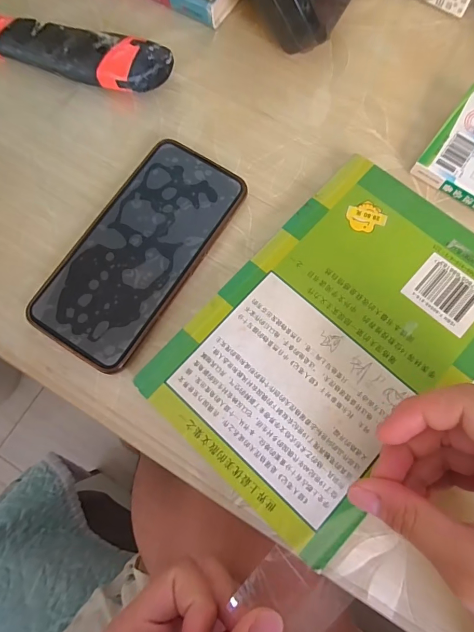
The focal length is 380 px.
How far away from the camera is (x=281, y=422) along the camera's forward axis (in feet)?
0.685

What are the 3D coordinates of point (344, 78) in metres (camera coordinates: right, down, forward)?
(0.082, -0.180, 0.285)

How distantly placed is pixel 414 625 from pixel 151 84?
37.7 cm

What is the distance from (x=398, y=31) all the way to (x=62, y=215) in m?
0.291

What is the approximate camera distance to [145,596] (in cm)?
19.3

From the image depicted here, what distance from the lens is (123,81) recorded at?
0.895 ft

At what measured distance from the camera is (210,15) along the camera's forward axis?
289mm

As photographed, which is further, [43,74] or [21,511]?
[21,511]

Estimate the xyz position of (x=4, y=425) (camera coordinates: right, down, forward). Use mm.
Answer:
(-552, 262, 930)

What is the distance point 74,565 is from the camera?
46.5cm

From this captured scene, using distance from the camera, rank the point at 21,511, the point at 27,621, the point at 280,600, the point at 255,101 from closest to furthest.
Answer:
the point at 280,600
the point at 255,101
the point at 27,621
the point at 21,511

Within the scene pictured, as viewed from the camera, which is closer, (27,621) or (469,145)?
(469,145)

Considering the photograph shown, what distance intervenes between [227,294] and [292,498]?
12.1 cm

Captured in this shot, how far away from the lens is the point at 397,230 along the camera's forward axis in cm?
23.4

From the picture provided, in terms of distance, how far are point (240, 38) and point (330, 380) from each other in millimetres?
272

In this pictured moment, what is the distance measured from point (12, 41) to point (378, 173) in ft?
0.915

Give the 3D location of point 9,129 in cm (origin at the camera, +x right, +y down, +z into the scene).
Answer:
(-16.5, -13.5, 28.7)

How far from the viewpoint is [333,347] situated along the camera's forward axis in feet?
0.716

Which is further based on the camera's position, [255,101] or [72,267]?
[255,101]

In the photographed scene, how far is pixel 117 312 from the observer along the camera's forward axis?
238mm

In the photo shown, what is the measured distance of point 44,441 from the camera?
3.162ft

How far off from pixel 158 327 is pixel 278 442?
104 millimetres

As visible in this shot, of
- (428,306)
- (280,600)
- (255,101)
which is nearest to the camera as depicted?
(280,600)
